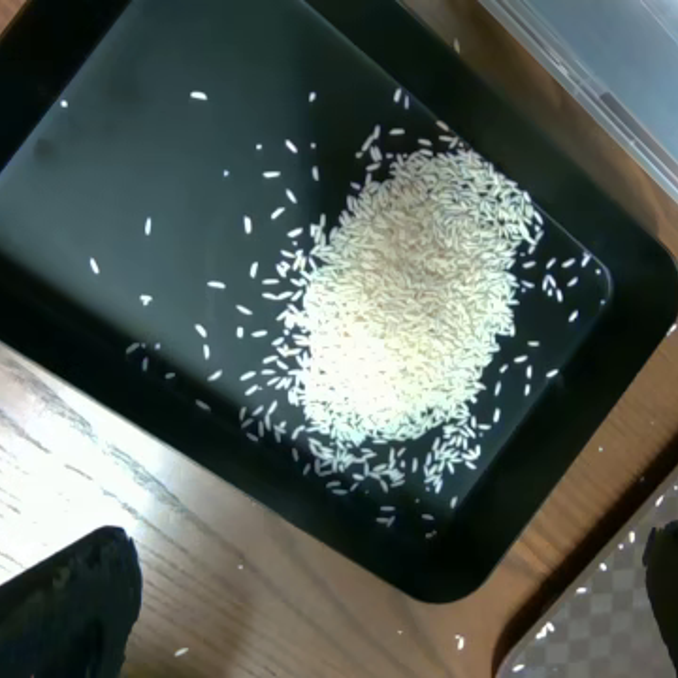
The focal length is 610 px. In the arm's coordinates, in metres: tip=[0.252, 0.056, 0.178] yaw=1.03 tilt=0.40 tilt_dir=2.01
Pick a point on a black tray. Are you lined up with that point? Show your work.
Black tray: at (72, 147)
Where the gripper would land: (291, 366)
Gap right in the picture ≈ -0.086 m
Gap up in the picture ≈ 0.092 m
Picture right, in the arm's axes = (cos(yaw), sin(yaw)) = (cos(1.03), sin(1.03)) = (0.515, 0.857)
Picture up, in the arm's axes = (-sin(yaw), cos(yaw)) = (-0.857, 0.515)
Move = gap right × picture right + gap up × picture up = -0.086 × (0.515, 0.857) + 0.092 × (-0.857, 0.515) = (-0.123, -0.026) m
Target = tip + move = (0.252, 0.056) + (-0.123, -0.026) = (0.129, 0.030) m
Distance to move = √((-0.123)² + (-0.026)²) = 0.126 m
Lined up (within 0.02 m)? 0.126 ≥ 0.02, so no
